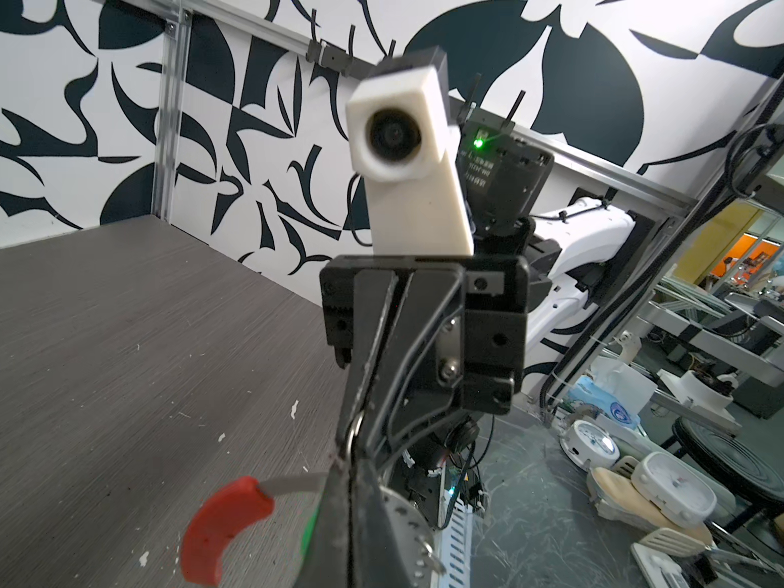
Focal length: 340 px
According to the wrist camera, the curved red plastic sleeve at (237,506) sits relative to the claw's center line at 2.6 cm down.
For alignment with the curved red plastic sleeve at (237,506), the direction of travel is left.
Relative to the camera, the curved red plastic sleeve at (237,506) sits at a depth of 11.6 cm.
